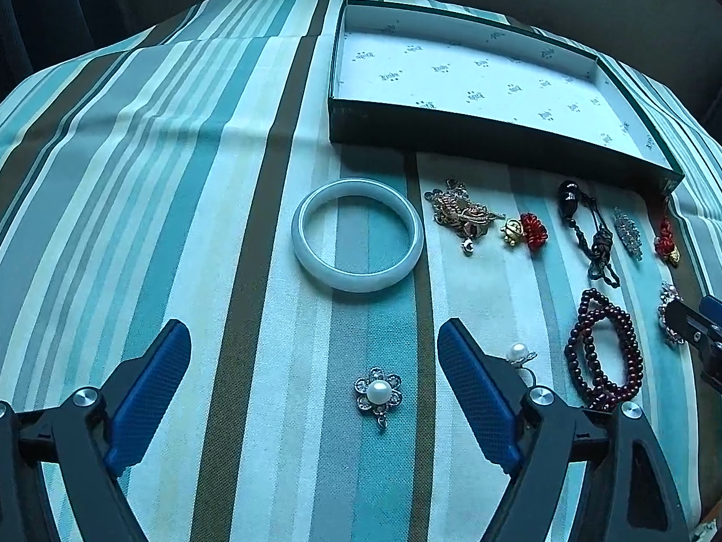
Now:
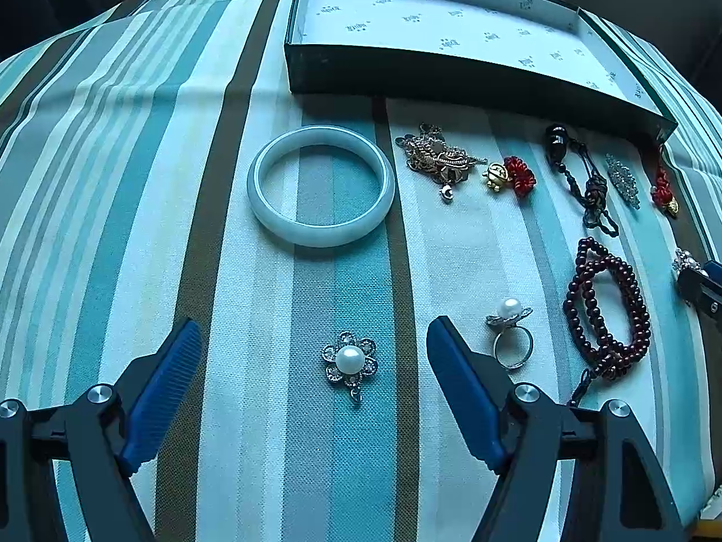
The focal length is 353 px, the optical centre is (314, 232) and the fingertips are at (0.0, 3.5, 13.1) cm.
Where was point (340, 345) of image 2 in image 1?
[370, 379]
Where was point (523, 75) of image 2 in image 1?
[542, 135]
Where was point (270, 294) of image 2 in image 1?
[310, 332]
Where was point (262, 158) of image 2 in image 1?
[306, 207]
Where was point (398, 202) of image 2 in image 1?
[425, 253]
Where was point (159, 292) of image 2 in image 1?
[207, 322]
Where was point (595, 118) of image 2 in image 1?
[607, 172]
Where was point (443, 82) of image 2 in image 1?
[469, 140]
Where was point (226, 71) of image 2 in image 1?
[267, 113]
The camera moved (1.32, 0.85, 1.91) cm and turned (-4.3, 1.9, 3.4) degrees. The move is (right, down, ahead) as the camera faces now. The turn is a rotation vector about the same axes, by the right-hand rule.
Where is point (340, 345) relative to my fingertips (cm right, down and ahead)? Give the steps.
Match in image 1: (370, 379)
Lens distortion: too large to triangulate
Depth ≈ 12.8 cm
Right of the camera = (x − centre x) × depth / focal length = (340 − 314) × 12.8 / 353 = 0.9 cm
Down from the camera = (y − centre y) × depth / focal length = (345 − 232) × 12.8 / 353 = 4.1 cm
From the fingertips = (right, down, depth) − fingertips = (0.9, 4.1, 12.8) − (0.0, 3.5, 13.1) = (0.9, 0.6, -0.3) cm
Between the fingers? yes
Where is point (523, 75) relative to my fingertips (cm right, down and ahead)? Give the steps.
Match in image 1: (542, 135)
Lens distortion: too large to triangulate
Depth ≈ 17.0 cm
Right of the camera ≈ 12.6 cm
Down from the camera ≈ -9.5 cm
From the fingertips = (right, down, depth) − fingertips = (12.6, -9.5, 17.0) − (0.0, 3.5, 13.1) = (12.6, -13.0, 3.9) cm
Between the fingers? no
